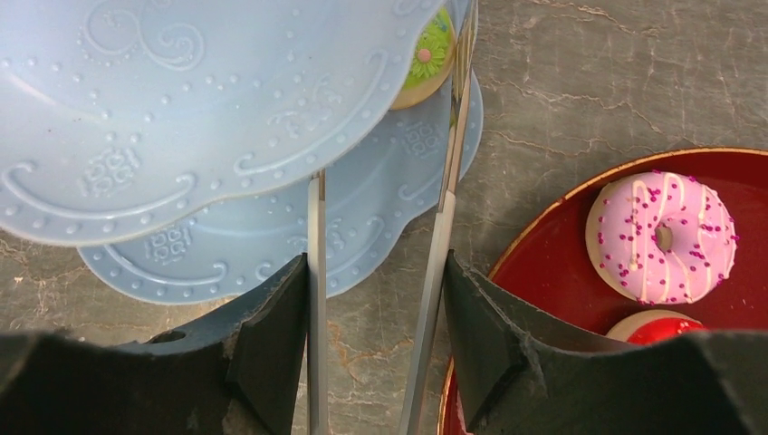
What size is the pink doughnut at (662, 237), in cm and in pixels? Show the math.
Physical size ≈ 6.4 cm
Opposite edges: (662, 172), (662, 303)
Apparent size = 303 − 172 = 131 px
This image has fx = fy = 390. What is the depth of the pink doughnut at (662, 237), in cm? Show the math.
Depth = focal length × physical size / apparent size = 390 × 6.4 / 131 = 19.1 cm
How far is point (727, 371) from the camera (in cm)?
3.3
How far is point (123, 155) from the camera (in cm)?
11.2
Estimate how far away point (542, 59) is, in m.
0.23
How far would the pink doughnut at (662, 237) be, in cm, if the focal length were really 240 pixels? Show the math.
Depth = focal length × physical size / apparent size = 240 × 6.4 / 131 = 11.7 cm
